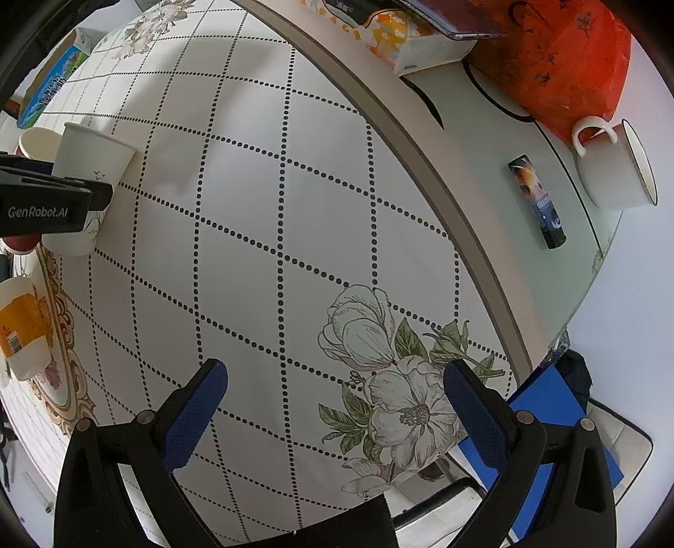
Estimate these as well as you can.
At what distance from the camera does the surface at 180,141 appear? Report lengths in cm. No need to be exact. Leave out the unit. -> 14
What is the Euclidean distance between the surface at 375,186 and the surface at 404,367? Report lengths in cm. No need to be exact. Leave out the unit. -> 11
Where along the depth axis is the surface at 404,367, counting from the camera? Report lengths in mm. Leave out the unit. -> 155
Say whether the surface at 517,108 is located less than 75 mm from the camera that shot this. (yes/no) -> No.
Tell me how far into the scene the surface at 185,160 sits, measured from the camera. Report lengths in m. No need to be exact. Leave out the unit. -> 0.14
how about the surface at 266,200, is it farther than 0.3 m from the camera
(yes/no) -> No.
